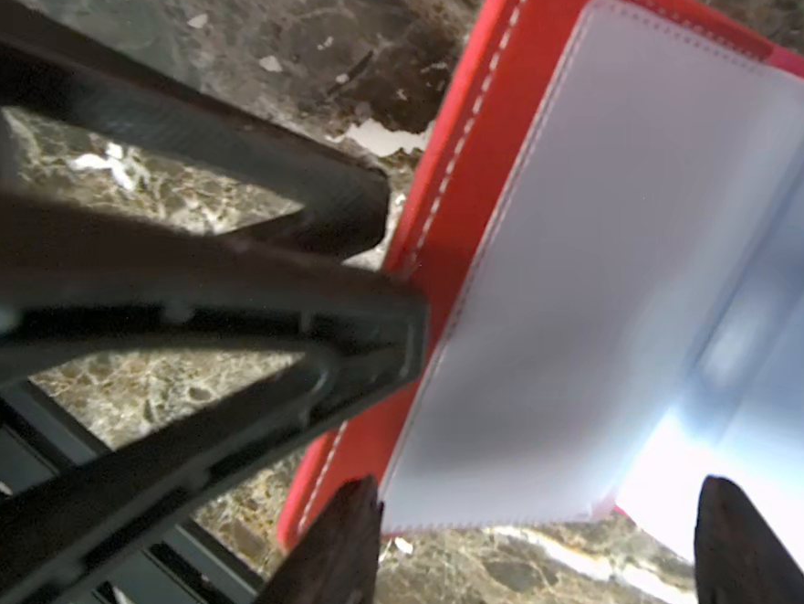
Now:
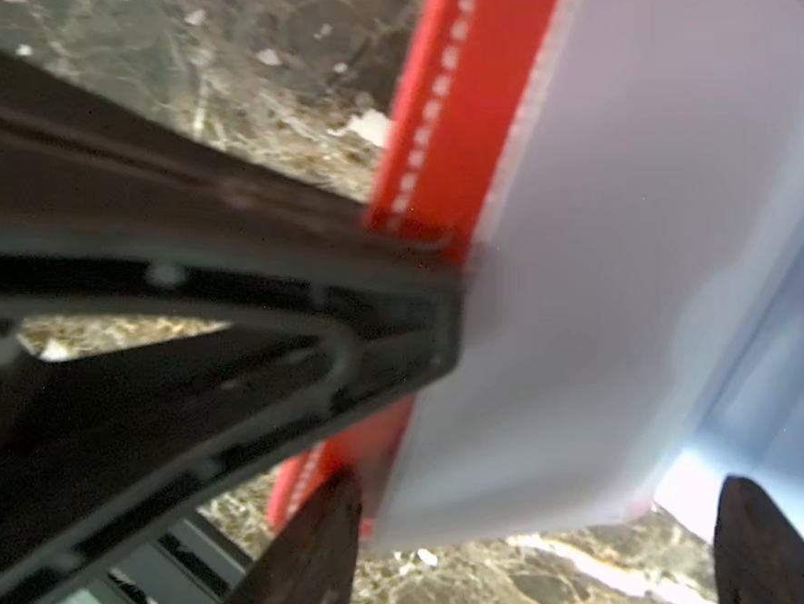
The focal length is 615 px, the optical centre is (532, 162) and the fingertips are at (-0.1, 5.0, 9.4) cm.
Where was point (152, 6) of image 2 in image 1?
[154, 7]
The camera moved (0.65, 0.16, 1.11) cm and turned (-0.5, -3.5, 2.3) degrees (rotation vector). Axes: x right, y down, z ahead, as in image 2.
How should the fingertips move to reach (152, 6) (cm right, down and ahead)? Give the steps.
In image 1: (154, 7)
Lens distortion: small
With the camera's turn undone = (154, 7) rotated by (0.5, 3.5, -2.3) degrees = (197, 21)
Parallax in x = 197 - 152 = 45 px
Pixels from centre = 197 - 532 = -335 px
Depth = (focal length * move right - pixels from centre * move ahead) / parallax = (615 * 0.65 - (-335) * 1.11) / 45 = (399.75 - (-371.85)) / 45 = 771.6 / 45 = 17.1 cm
Right of the camera ≈ -10.6 cm
Down from the camera ≈ -4.1 cm
Offset = (right, down, depth) - fingertips = (-10.6, -4.1, 17.1) - (-0.1, 5.0, 9.4) = (-10.5, -9.1, 7.7) cm
Is that point where the fingertips would close? no
